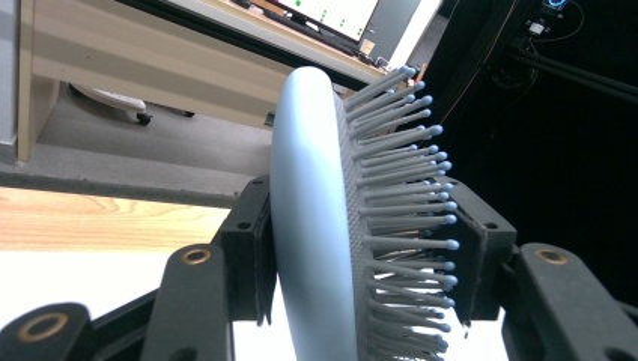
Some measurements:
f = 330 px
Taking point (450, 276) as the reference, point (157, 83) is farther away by 1089 mm.
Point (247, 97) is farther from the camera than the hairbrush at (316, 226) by 1249 mm.
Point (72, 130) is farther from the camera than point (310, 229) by 1299 mm.
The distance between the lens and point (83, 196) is 314 mm.
